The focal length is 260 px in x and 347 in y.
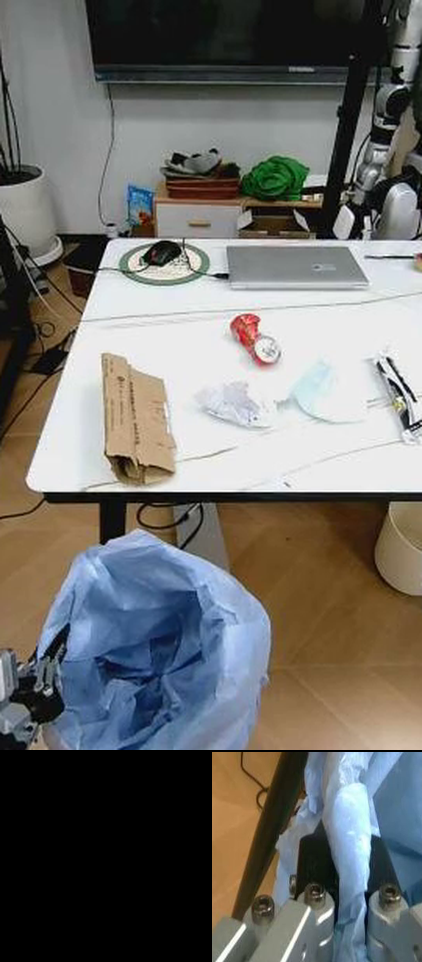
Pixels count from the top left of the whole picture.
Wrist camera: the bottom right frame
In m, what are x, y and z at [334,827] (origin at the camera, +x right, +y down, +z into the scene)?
(0.007, -0.008, 0.097)

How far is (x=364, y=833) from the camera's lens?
0.096m

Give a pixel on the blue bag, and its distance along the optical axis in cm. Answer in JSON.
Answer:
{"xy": [350, 835], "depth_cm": 9.4}

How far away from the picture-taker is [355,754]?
0.101m

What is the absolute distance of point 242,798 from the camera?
944mm

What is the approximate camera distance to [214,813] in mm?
880

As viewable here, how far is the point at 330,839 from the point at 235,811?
2.860 feet

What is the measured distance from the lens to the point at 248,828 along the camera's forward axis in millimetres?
903

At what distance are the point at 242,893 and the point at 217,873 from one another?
30.3cm

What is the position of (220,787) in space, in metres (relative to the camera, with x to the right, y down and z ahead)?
(-0.349, -0.190, 0.929)

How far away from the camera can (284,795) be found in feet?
1.254

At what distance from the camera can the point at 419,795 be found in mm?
158

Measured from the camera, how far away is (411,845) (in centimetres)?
18.1

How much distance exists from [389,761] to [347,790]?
38 mm
